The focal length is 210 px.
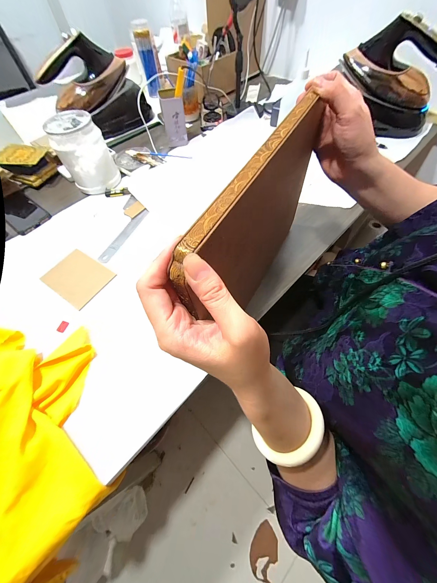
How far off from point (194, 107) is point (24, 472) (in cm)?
101.1

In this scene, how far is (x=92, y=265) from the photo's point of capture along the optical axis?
1.476 ft

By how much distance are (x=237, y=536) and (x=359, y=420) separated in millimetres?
939

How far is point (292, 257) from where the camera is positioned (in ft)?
1.403

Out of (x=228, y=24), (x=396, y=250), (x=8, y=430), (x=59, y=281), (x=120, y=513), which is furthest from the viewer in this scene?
(x=228, y=24)

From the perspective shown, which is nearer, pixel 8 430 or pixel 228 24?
pixel 8 430

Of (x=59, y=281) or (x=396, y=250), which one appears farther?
(x=59, y=281)

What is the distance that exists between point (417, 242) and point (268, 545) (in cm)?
107.1

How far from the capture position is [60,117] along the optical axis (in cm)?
50.0

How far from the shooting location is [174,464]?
867 millimetres

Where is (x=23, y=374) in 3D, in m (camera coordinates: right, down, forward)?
(-0.290, 0.123, 0.317)

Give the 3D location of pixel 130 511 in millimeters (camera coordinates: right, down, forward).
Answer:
(-241, 606, 587)

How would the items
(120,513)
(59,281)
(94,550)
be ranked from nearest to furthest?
(59,281)
(94,550)
(120,513)

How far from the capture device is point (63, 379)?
0.319 metres

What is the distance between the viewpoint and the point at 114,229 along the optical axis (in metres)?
0.509

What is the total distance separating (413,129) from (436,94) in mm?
102

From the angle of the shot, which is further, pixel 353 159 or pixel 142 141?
pixel 142 141

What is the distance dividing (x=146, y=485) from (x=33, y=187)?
1079 mm

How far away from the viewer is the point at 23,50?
5.060 feet

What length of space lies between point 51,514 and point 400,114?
1.170 metres

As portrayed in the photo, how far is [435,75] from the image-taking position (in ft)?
1.993

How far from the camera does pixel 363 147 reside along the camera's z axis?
0.264 metres

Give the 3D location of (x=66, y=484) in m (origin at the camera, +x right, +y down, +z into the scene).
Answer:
(-0.192, 0.243, 0.268)
